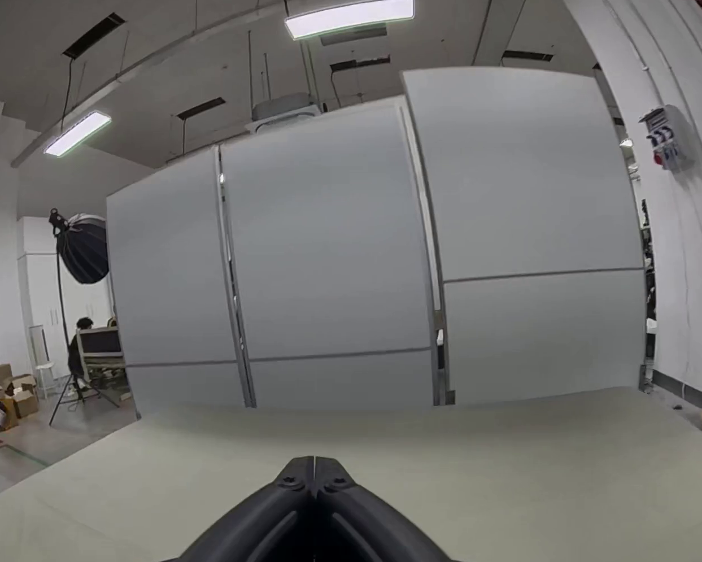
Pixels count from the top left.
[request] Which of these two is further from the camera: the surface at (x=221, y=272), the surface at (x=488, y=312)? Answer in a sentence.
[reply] Of the surface at (x=221, y=272) and the surface at (x=488, y=312), the one sitting further away is the surface at (x=221, y=272).
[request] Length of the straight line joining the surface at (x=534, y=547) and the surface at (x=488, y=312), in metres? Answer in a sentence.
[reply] Taking depth into account, the surface at (x=534, y=547) and the surface at (x=488, y=312) are 1.13 meters apart.
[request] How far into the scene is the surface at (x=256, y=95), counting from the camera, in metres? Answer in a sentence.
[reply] Seen from the camera, the surface at (x=256, y=95) lies at a depth of 6.39 meters.
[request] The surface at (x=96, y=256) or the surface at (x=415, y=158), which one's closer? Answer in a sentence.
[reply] The nearer to the camera, of the surface at (x=415, y=158) and the surface at (x=96, y=256), is the surface at (x=415, y=158).
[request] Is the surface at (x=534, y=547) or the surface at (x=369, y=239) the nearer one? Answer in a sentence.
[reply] Of the surface at (x=534, y=547) and the surface at (x=369, y=239), the camera is closer to the surface at (x=534, y=547).
